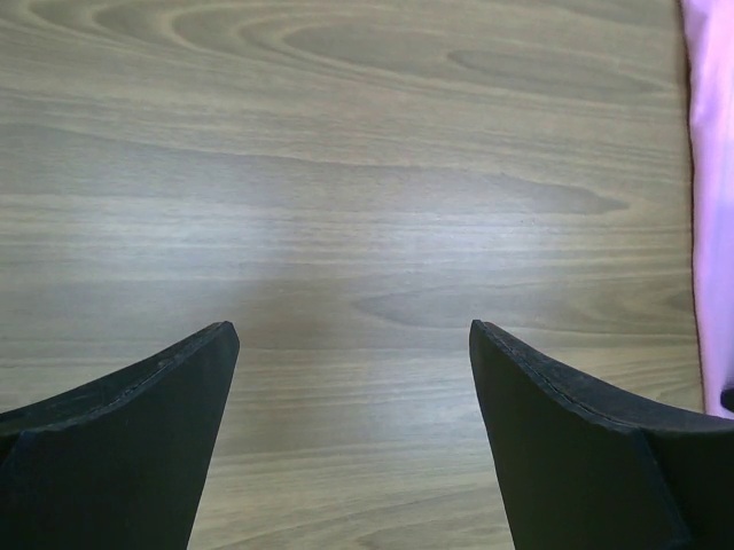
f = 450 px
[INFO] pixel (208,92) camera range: 23.3cm.
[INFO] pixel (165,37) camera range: 22.8cm.
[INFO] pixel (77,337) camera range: 22.0cm.
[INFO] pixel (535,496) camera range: 9.5cm.
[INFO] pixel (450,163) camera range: 26.4cm.
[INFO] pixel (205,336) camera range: 12.8cm.
